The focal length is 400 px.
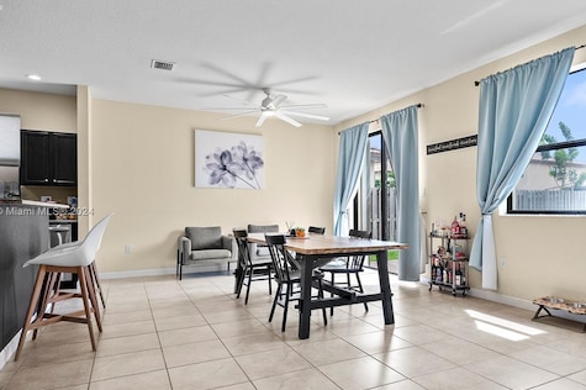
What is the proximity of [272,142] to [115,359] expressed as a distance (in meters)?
5.25

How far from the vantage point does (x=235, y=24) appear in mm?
3835

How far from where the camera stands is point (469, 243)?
4714 millimetres

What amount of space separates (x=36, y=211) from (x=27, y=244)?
1.46 ft

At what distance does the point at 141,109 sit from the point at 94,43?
248 centimetres

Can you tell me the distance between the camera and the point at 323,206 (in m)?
8.02

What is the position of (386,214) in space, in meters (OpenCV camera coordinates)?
(1.63, 0.34, 6.86)

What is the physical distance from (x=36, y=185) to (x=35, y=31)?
266 cm

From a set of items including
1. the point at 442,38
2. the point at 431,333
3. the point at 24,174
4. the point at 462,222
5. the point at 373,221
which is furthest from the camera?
the point at 373,221

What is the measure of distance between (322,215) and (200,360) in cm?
537

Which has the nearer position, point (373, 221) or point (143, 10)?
point (143, 10)

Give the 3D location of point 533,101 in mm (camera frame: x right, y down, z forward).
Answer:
(2392, -925, 3853)

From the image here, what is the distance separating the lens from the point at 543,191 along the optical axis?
399 centimetres

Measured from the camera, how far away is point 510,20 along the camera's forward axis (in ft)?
11.6

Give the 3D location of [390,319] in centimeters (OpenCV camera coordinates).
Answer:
(89, 113, 358)

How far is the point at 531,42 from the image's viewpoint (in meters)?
3.99

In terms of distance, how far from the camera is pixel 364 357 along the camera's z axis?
2.78 m

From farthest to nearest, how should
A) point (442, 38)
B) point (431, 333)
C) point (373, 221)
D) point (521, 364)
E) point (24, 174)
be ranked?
1. point (373, 221)
2. point (24, 174)
3. point (442, 38)
4. point (431, 333)
5. point (521, 364)

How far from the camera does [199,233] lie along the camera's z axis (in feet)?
22.2

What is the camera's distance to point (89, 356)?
3010 mm

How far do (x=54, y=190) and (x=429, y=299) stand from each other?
18.2 feet

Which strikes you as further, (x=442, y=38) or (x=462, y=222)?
(x=462, y=222)

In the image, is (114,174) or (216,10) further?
(114,174)
